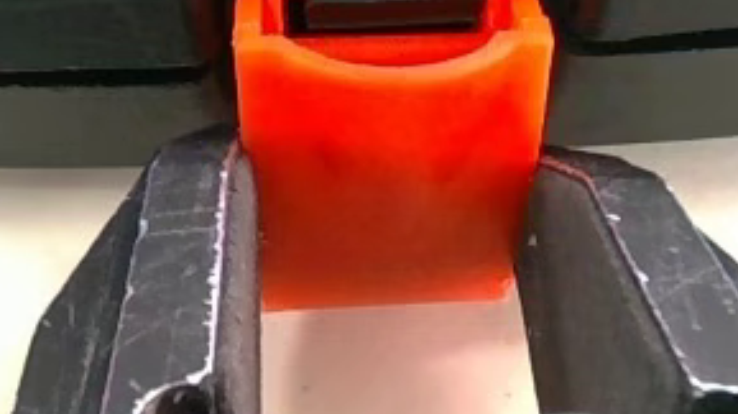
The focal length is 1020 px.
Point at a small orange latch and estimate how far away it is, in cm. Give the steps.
Location: (389, 141)
Edges: (241, 126), (542, 115)
Size in the image = √((542 - 241)² + (126 - 115)²) = 301 px
True size ≈ 2.6 cm
Distance from the camera = focal length · true size / size in the image = 1020 · 2.6 / 301 = 8.8 cm
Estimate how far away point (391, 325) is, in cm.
11.4
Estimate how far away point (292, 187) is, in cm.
9.4
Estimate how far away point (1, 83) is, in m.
0.105
